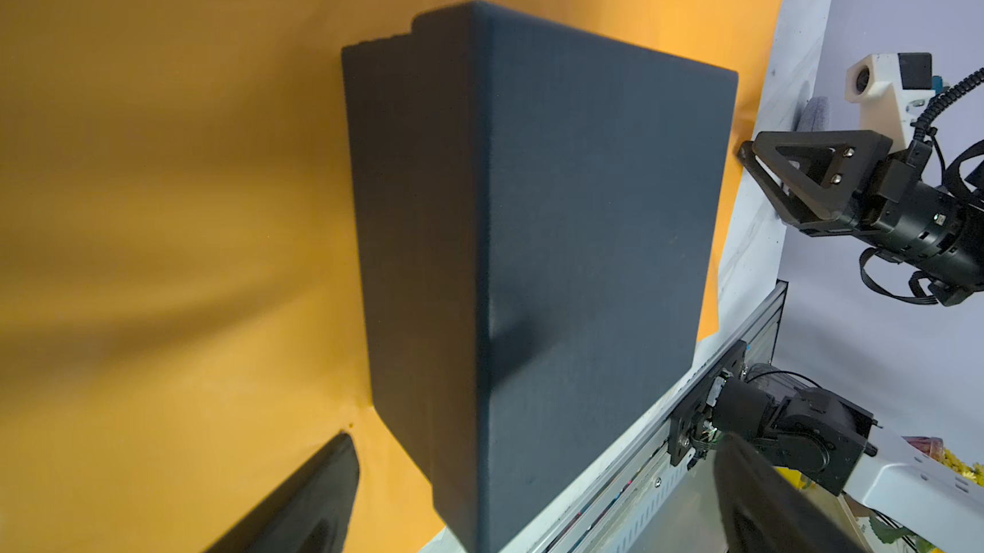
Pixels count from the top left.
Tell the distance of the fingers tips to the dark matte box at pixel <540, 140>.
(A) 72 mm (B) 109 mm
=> (A)
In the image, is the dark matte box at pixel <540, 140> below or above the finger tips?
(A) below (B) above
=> (B)
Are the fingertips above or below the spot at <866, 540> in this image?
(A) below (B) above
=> (B)
